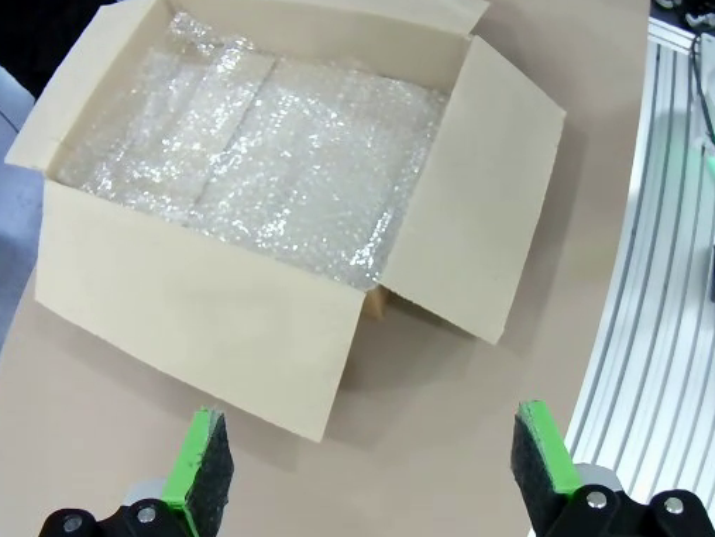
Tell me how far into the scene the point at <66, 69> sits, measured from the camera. 507 millimeters.
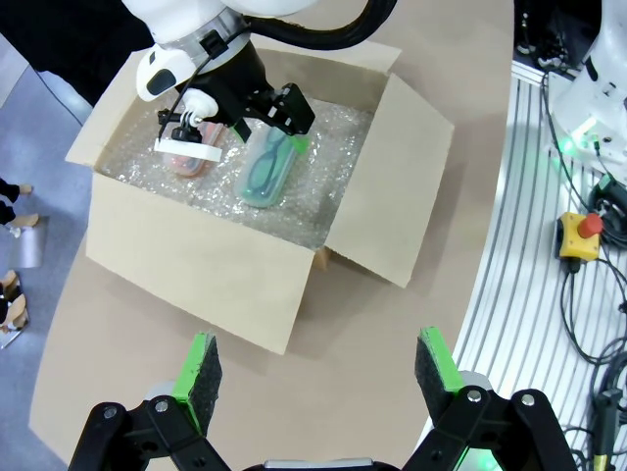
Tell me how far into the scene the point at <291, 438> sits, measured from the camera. 404 millimeters.
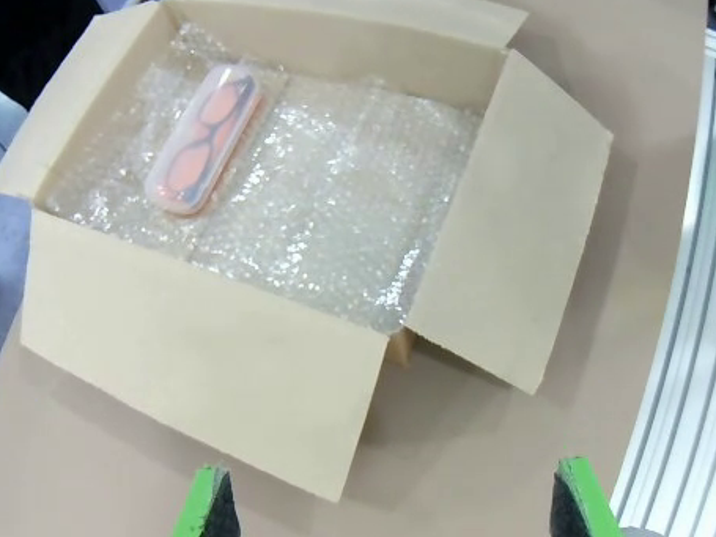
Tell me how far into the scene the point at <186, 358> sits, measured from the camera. 409 millimeters.
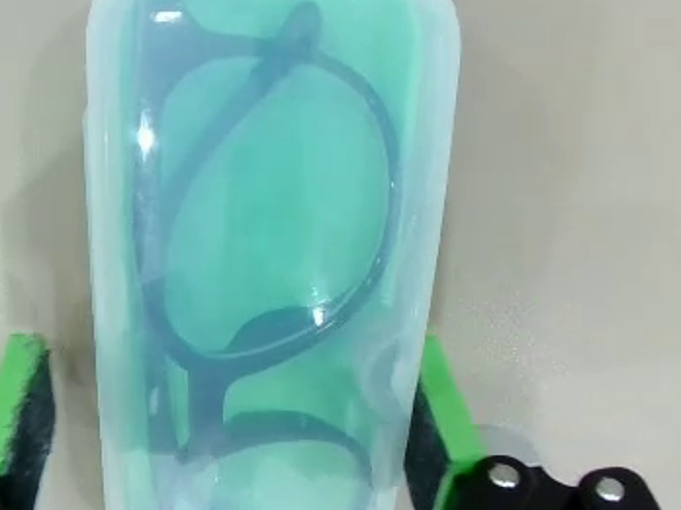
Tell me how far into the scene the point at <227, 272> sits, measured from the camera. 120 millimeters.
